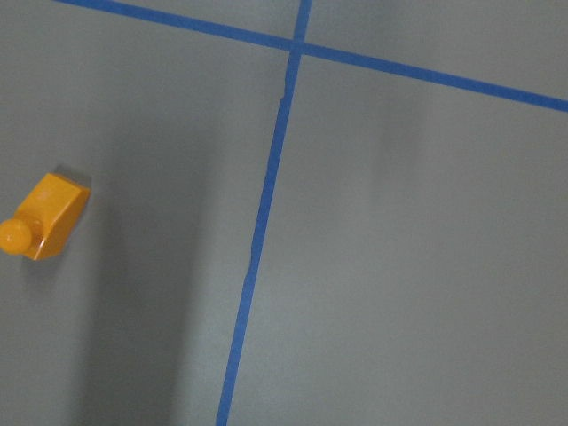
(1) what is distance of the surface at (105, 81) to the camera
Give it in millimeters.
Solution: Approximately 353 mm
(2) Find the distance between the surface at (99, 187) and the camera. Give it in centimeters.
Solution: Approximately 35.8 cm
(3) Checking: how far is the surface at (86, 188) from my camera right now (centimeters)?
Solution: Approximately 35.2 cm
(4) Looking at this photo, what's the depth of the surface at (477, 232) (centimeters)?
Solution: Approximately 37.1 cm
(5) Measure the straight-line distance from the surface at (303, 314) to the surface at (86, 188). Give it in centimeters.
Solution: Approximately 21.9 cm
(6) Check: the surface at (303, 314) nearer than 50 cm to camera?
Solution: Yes
